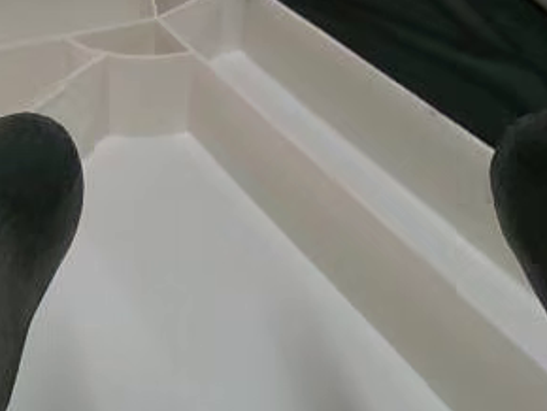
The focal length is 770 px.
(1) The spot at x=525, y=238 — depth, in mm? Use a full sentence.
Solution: The camera sees the spot at x=525, y=238 at a depth of 96mm.
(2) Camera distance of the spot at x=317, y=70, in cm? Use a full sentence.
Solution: The depth of the spot at x=317, y=70 is 30.5cm.
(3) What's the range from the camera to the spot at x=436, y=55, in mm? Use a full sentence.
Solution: The camera is separated from the spot at x=436, y=55 by 358mm.
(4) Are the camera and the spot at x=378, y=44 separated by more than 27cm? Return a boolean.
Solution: true
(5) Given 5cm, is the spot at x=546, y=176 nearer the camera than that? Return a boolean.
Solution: false
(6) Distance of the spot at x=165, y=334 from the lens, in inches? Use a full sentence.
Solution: The camera is separated from the spot at x=165, y=334 by 8.6in.
